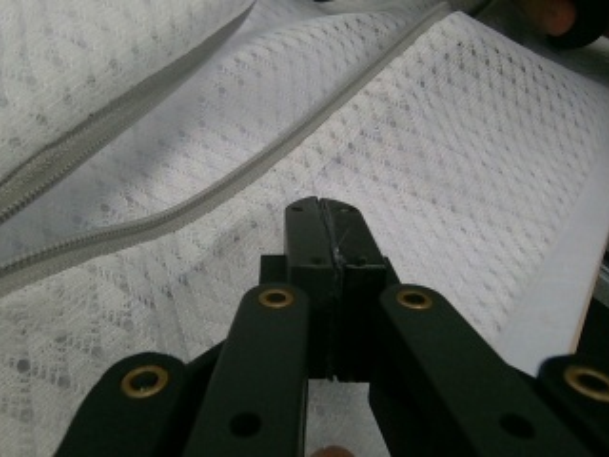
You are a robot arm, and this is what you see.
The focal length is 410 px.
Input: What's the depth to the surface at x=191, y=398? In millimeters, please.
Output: 58
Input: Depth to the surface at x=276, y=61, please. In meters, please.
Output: 0.150
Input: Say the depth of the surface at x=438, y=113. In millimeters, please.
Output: 164
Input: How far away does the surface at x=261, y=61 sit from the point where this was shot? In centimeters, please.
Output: 14.8
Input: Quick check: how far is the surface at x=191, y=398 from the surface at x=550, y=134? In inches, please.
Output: 7.1
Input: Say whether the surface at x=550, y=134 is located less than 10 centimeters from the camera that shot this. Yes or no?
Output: no
